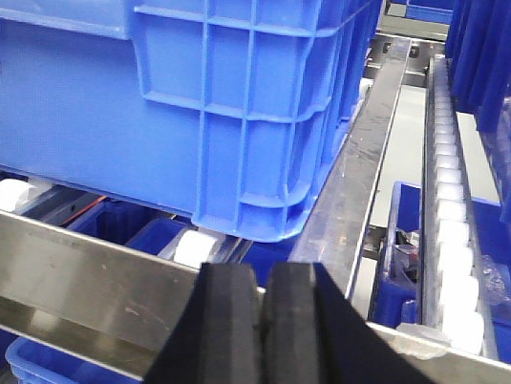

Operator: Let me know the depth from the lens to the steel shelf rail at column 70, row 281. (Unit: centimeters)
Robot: 27.3 cm
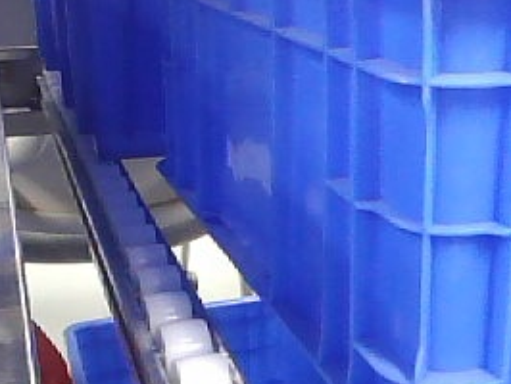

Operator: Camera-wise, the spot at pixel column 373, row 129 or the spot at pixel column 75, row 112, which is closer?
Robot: The spot at pixel column 373, row 129
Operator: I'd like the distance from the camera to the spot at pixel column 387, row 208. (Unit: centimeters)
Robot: 31.1 cm
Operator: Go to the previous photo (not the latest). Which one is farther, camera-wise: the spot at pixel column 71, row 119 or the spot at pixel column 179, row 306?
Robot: The spot at pixel column 71, row 119
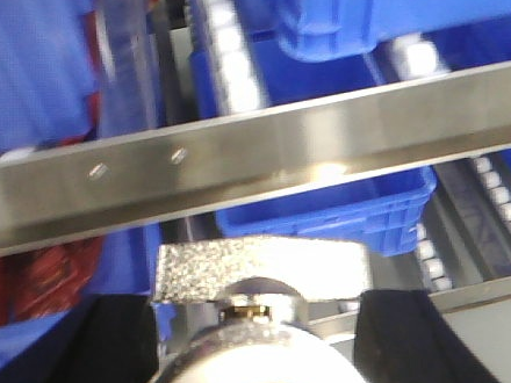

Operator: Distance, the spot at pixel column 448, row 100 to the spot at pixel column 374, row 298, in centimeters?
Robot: 35.7 cm
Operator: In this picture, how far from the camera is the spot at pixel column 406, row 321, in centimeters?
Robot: 9.9 cm
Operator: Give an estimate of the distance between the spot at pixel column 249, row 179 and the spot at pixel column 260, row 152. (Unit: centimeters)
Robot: 2.6 cm
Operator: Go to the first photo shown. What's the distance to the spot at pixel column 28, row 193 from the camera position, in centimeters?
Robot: 35.6 cm
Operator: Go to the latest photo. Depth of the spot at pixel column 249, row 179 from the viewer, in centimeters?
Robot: 43.8 cm
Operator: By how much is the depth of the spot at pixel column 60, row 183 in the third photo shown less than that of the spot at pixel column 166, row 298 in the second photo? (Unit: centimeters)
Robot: 7.3 cm
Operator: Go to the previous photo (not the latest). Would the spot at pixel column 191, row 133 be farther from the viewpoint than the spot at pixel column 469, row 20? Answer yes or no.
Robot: Yes
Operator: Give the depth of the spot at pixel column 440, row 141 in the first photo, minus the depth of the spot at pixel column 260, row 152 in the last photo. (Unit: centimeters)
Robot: 11.1 cm
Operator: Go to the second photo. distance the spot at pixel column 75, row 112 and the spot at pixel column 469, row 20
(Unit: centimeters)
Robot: 45.5 cm
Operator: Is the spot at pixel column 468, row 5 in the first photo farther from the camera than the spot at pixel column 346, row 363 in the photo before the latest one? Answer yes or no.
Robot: Yes
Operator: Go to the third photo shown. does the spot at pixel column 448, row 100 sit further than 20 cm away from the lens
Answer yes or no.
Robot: Yes
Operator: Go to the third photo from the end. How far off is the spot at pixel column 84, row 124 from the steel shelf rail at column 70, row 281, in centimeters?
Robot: 10.2 cm
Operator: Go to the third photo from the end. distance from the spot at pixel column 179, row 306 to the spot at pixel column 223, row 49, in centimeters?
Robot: 14.2 cm
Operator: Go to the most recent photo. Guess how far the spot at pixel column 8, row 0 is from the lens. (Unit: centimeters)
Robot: 33.7 cm
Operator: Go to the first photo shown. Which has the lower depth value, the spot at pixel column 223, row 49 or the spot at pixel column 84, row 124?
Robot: The spot at pixel column 223, row 49
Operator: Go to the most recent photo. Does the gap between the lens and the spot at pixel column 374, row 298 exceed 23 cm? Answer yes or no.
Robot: No
